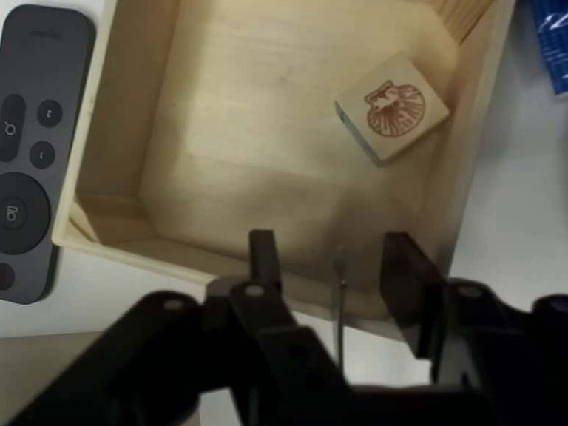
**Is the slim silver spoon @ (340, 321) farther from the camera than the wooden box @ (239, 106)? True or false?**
False

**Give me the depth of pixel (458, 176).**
About 172 mm

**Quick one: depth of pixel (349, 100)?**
About 202 mm

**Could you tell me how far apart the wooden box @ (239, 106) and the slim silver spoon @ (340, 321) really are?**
About 108 mm

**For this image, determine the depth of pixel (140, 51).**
About 211 mm

